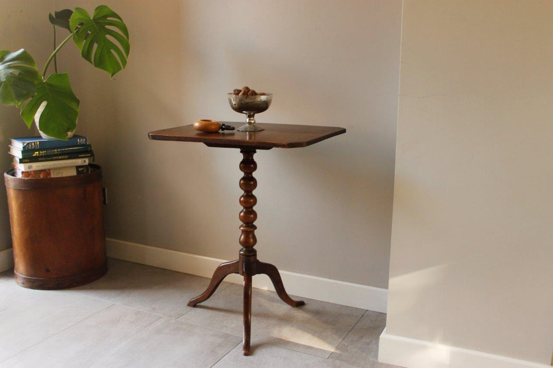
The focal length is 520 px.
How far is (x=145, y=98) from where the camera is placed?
2.61 m

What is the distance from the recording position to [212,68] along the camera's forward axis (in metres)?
2.41

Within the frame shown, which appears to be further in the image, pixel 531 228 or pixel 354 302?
pixel 354 302

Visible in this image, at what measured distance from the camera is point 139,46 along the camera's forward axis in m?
2.57

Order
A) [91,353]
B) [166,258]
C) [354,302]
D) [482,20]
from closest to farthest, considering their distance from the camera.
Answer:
[482,20] → [91,353] → [354,302] → [166,258]

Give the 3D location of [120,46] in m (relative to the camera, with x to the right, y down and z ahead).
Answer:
(-0.78, -0.69, 2.60)

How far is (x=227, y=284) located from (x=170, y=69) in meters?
1.08

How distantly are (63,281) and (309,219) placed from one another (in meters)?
1.20

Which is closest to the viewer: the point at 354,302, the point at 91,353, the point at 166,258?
the point at 91,353

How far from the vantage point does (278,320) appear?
2.16 metres

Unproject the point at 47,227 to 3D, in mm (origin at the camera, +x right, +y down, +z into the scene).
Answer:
(-1061, 202, 2404)

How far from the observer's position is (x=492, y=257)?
5.46 ft

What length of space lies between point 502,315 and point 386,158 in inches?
29.3

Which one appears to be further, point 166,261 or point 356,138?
point 166,261

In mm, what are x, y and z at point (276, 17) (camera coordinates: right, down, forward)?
(1, -713, 2219)

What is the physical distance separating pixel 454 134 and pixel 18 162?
75.3 inches

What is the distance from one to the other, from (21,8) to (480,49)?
2265mm

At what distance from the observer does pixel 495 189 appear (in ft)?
5.37

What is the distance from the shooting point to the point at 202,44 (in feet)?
7.91

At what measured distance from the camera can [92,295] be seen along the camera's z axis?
2.40 m

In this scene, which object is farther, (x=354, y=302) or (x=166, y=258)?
(x=166, y=258)

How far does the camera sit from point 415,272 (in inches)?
70.1

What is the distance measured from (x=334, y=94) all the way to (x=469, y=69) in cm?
66
